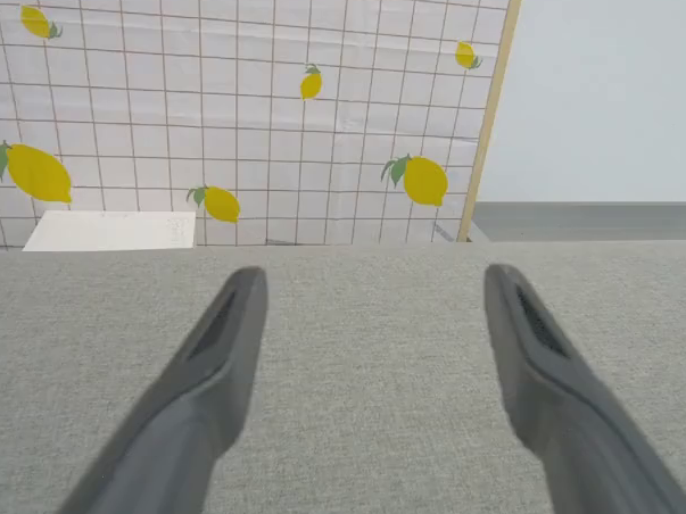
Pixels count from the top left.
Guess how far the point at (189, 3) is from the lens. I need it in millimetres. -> 739 millimetres.
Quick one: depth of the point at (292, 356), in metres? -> 0.294 metres.
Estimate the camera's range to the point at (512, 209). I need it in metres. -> 1.222 metres.
